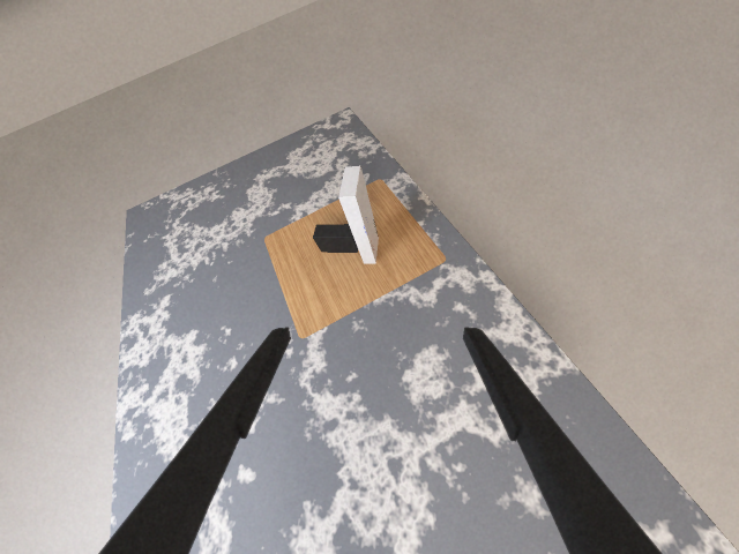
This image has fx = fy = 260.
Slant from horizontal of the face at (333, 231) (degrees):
2
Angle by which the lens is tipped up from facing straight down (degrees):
30
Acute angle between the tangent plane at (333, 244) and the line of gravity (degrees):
0
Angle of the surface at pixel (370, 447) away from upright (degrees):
90
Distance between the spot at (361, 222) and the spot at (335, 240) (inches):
5
